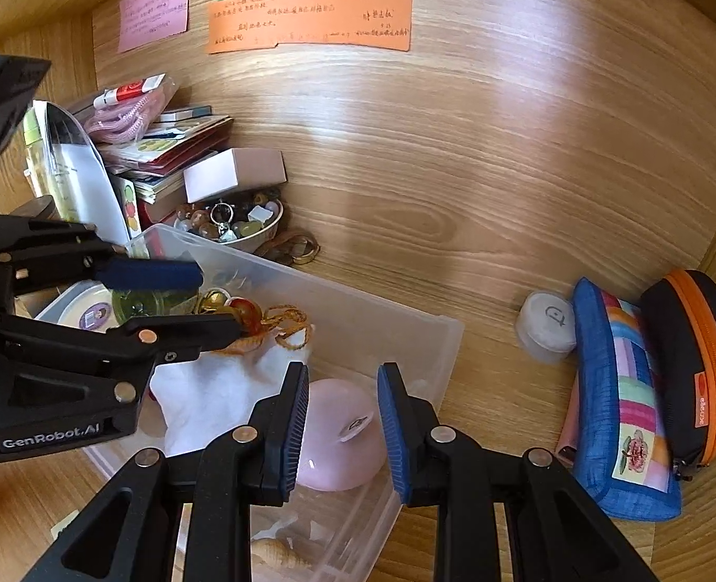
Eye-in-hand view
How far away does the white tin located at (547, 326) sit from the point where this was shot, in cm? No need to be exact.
25 centimeters
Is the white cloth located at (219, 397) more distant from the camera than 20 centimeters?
no
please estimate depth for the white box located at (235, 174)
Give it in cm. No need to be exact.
24 centimeters
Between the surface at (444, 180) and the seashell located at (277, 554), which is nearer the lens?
the seashell located at (277, 554)
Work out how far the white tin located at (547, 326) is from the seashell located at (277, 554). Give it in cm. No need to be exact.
26 centimeters
